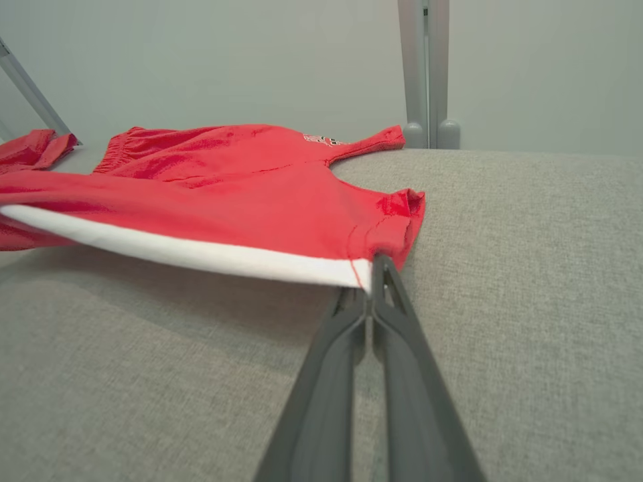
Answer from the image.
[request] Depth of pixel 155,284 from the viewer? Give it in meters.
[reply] Its depth is about 0.215 m.
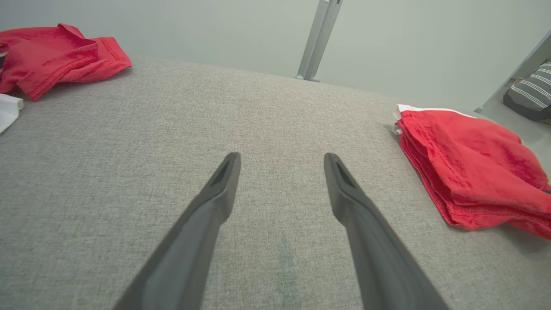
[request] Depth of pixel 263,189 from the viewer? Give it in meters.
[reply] Its depth is about 0.166 m.
